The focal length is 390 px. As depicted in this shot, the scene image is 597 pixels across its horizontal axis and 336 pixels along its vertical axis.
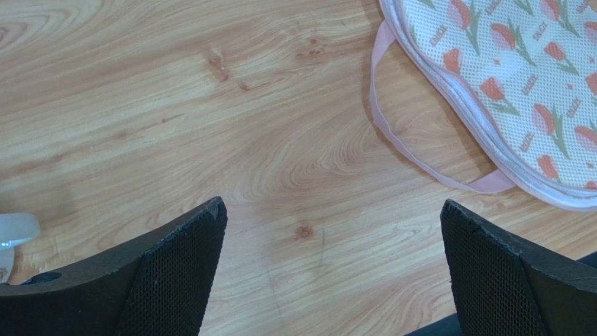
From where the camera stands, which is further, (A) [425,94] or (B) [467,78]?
(A) [425,94]

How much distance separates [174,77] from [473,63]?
0.883ft

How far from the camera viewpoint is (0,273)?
322 millimetres

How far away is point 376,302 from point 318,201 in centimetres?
10.3

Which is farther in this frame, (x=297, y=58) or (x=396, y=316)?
(x=297, y=58)

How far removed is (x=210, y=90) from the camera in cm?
35.6

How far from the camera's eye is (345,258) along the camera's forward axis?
0.34m

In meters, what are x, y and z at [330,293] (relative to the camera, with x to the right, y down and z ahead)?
(0.029, 0.110, 0.338)

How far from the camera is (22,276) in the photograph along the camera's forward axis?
0.34 m

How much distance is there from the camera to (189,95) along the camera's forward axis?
1.165 feet

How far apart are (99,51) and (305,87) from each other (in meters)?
0.19

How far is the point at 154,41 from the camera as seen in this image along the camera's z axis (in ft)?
1.18

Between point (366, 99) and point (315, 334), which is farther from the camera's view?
point (366, 99)

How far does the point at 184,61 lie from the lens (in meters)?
0.36

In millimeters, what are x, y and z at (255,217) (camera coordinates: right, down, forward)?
(-36, 43, 344)

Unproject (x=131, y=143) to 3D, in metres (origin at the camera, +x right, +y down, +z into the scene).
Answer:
(-0.145, -0.022, 0.350)

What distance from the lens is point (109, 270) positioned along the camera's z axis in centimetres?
8.3

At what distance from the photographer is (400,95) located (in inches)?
14.01

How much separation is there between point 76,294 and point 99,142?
0.32 metres

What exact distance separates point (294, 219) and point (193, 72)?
0.532ft
